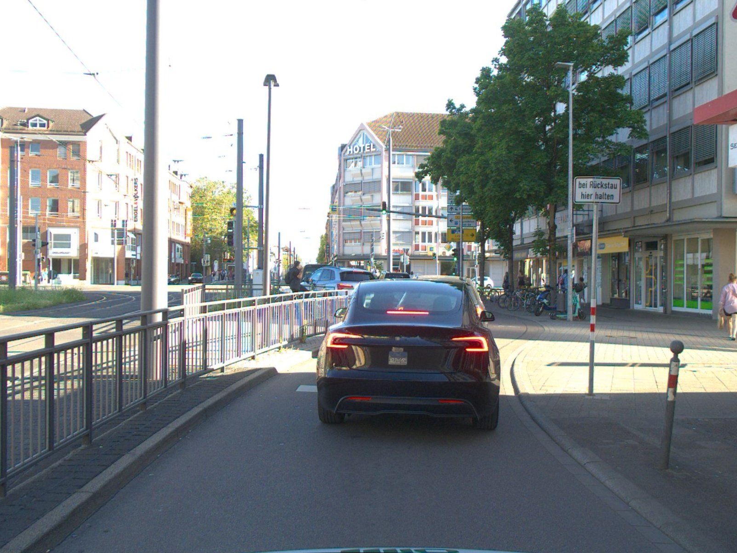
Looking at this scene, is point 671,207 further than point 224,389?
Yes

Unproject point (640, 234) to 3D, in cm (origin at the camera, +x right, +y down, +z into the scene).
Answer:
(1108, -162, 3043)

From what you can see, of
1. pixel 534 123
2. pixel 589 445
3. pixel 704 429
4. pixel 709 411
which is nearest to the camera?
pixel 589 445

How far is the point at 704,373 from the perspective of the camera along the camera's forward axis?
11.7 metres

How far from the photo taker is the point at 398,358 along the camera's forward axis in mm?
6712

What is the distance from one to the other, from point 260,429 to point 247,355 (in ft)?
13.9

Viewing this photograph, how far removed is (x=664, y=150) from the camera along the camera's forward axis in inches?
1229

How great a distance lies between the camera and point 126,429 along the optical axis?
651 cm

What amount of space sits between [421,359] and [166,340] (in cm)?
297

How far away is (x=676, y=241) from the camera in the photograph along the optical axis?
96.3ft

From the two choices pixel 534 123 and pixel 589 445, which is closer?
pixel 589 445

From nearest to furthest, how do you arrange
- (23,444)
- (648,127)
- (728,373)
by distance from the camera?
(23,444) < (728,373) < (648,127)

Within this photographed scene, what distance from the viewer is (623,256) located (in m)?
36.6

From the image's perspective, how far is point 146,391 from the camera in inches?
291

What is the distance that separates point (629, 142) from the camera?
1318 inches

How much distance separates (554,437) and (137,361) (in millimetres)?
4079

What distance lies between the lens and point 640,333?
19.8 m

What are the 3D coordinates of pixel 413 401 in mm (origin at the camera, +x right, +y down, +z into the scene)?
(408, 1081, 6787)

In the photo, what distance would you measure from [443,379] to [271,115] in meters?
7.45

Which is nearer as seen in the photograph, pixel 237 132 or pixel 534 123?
pixel 237 132

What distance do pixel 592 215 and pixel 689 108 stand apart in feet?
34.1

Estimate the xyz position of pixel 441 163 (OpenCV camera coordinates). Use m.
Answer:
(3.71, -5.49, 37.84)

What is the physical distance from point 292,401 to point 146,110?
13.5 feet
